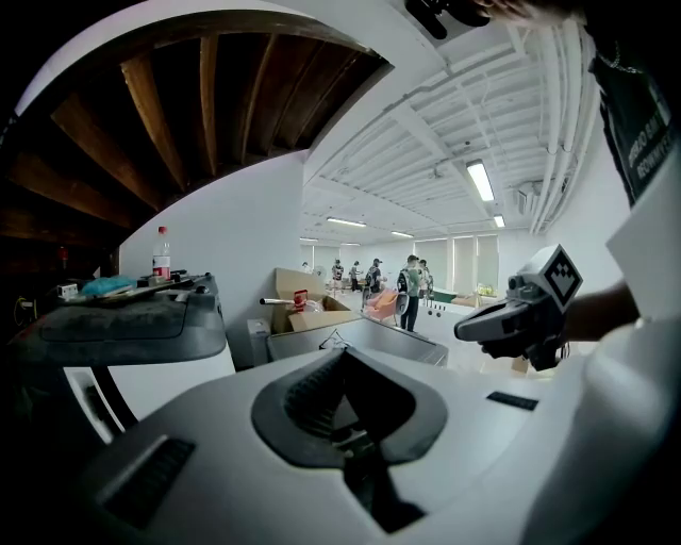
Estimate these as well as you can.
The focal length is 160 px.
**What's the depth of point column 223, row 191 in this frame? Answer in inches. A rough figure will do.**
about 47 in

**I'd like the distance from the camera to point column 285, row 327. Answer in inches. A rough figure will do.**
about 40 in

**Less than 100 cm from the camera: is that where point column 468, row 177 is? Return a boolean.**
false

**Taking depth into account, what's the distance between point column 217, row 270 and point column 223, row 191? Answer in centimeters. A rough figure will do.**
about 74 cm

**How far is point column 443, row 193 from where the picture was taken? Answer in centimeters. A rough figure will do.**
about 271 cm

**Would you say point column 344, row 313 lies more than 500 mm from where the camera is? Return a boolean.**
true

